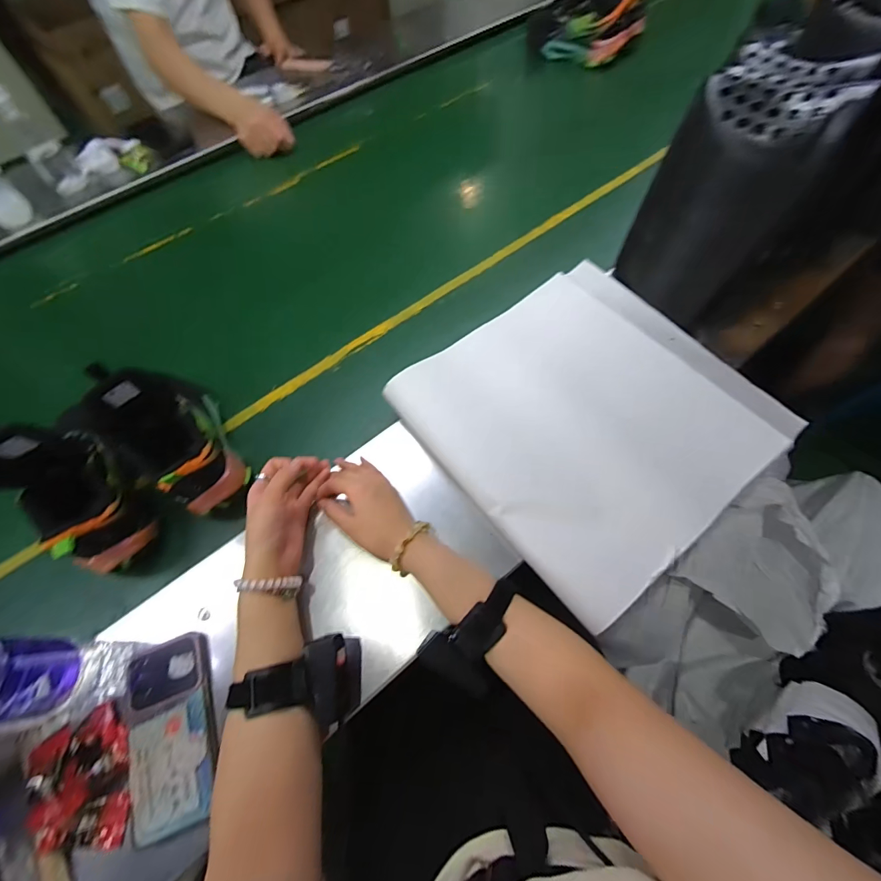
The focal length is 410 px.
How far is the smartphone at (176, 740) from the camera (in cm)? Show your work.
Edges: (163, 643), (178, 834)
True size parallel to the image plane ≈ 18.7 cm
Size in pixels = √((178 − 163)² + (834 − 643)²) = 192 px
Depth = focal length × true size ÷ size in pixels = 410 × 18.7 ÷ 192 = 39.9 cm
